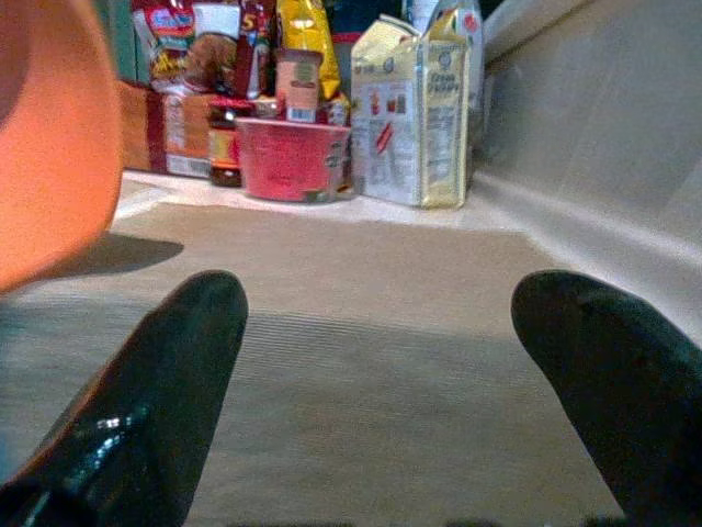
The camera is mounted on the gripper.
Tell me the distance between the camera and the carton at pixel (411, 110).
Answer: roughly 47.2 centimetres
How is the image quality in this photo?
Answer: Grainy and a bit blurry
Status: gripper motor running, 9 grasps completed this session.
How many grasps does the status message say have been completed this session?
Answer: The status message says 9 grasps have been completed.
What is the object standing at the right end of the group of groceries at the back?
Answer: It is a cream and yellow carton with printing on its sides.
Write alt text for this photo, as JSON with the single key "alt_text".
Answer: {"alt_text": "Two dark gripper fingers over a tan mat, with packaged groceries at the back and a blurry orange object at the left edge."}
